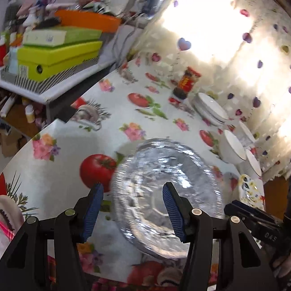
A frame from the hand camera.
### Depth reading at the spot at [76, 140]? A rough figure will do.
221 millimeters.

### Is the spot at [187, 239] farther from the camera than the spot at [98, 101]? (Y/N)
N.

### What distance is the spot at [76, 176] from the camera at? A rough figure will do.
184 millimeters.

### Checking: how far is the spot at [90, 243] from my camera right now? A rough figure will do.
134 millimeters.

